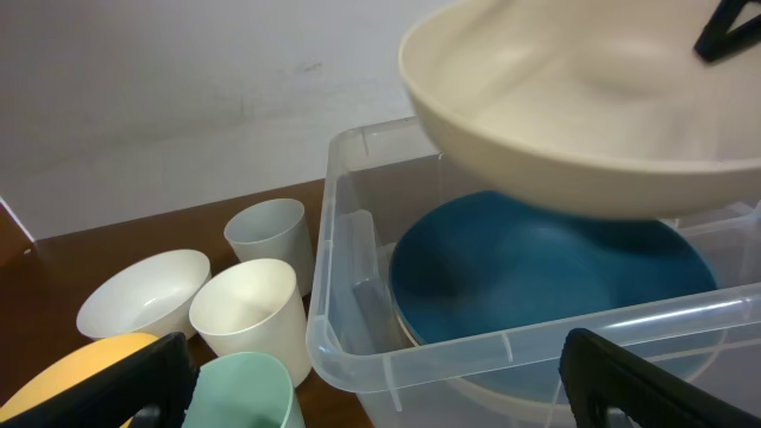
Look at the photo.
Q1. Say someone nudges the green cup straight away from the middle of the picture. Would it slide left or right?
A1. left

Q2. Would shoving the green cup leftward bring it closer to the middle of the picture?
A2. no

